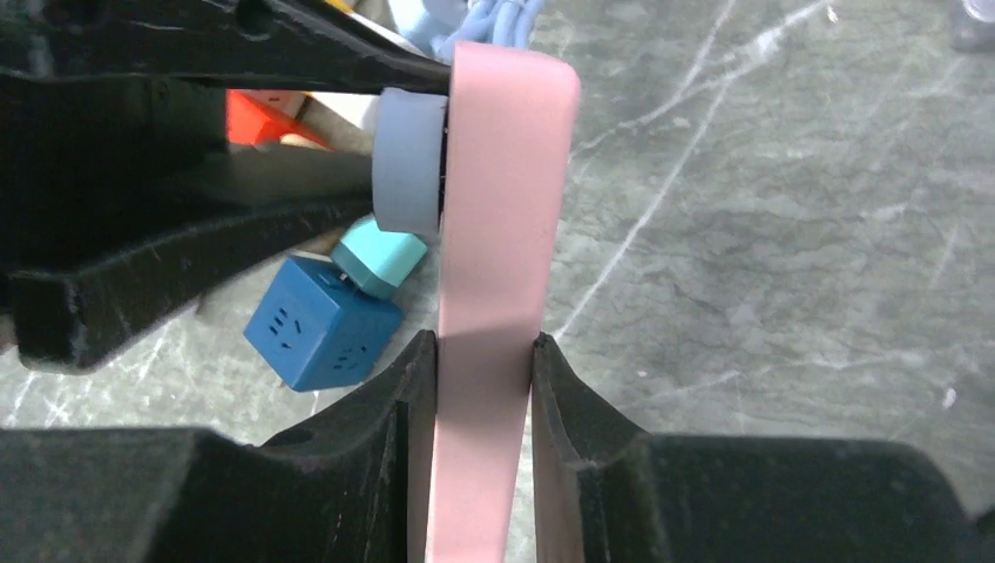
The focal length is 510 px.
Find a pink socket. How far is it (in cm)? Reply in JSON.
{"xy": [516, 88], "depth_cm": 10.5}
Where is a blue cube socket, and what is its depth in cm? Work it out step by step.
Pixel: (319, 331)
Opposite edges: (264, 296), (373, 365)
Size in the image = sqrt((373 - 264)^2 + (365 - 296)^2) = 129 px
Physical size: about 7.9 cm
Distance = focal length * physical size / size in the image = 510 * 7.9 / 129 = 31.2 cm
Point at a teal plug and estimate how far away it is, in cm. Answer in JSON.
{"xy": [374, 255], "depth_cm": 30.4}
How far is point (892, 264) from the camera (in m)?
0.230
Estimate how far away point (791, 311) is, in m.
0.245
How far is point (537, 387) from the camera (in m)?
0.102
